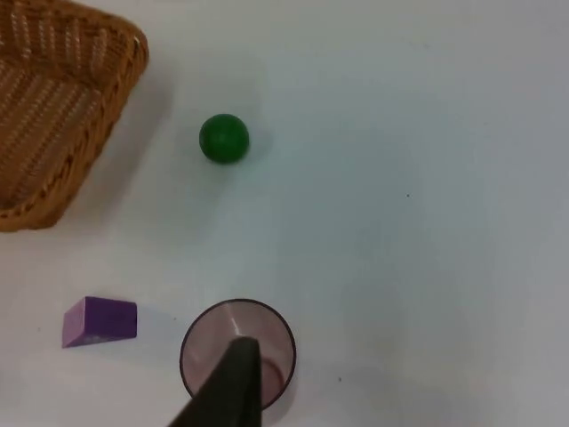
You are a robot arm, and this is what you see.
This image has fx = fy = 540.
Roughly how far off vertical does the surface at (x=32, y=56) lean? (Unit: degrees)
12
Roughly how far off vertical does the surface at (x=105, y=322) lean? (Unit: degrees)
41
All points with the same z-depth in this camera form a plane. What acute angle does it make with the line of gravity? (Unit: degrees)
61
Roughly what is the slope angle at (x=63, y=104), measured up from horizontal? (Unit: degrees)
6
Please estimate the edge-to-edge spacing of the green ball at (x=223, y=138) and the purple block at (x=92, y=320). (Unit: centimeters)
14.1
